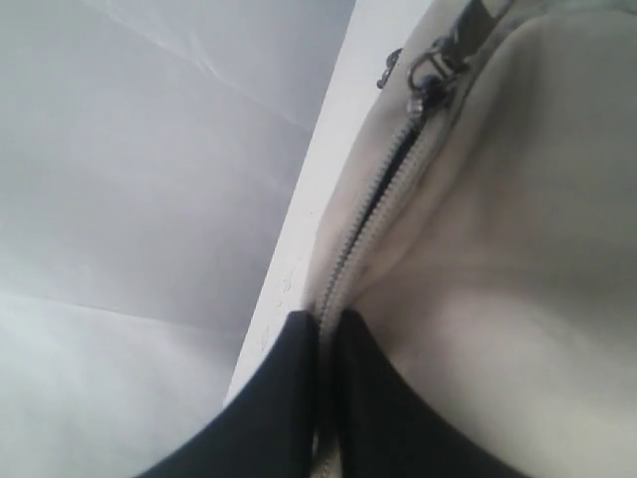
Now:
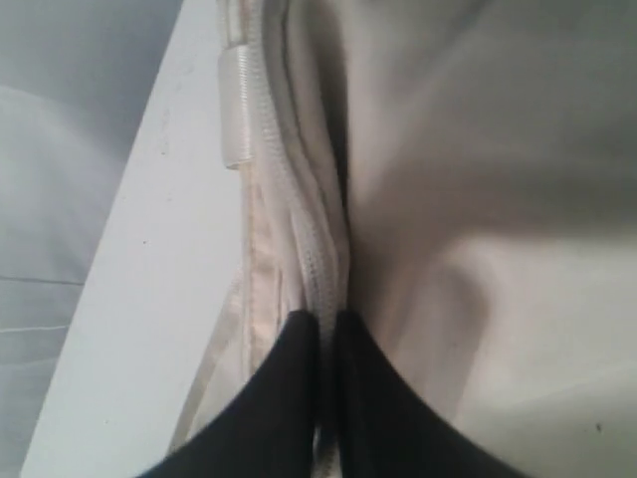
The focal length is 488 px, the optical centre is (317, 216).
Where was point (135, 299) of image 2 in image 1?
out of view
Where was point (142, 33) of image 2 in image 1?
[251, 256]
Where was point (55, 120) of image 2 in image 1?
[170, 344]
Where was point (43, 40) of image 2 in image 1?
[164, 275]
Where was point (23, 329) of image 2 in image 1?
out of view
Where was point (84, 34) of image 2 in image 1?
[199, 265]
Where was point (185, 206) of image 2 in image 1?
hidden
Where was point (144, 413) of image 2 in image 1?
out of view
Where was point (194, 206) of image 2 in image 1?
hidden
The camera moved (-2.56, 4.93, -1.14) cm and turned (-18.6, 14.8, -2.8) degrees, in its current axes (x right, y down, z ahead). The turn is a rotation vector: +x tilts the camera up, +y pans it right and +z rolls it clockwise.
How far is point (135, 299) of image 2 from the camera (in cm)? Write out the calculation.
Match in image 1: out of view, so can't triangulate
Depth by eye ≈ 39.9 cm
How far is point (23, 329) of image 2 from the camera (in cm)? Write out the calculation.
Match in image 1: out of view, so can't triangulate
Depth by eye ≈ 49.0 cm
